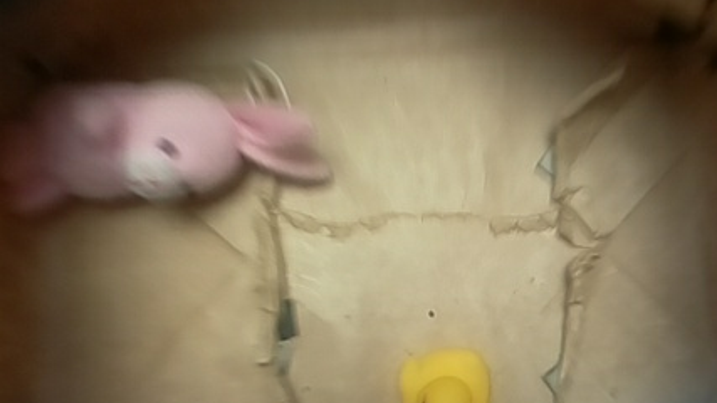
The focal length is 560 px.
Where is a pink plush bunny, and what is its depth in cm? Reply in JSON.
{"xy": [109, 140], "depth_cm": 16.6}
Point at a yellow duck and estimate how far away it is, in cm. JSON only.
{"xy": [445, 385], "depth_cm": 18.2}
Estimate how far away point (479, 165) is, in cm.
20.7
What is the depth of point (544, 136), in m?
0.207
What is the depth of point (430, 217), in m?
0.206
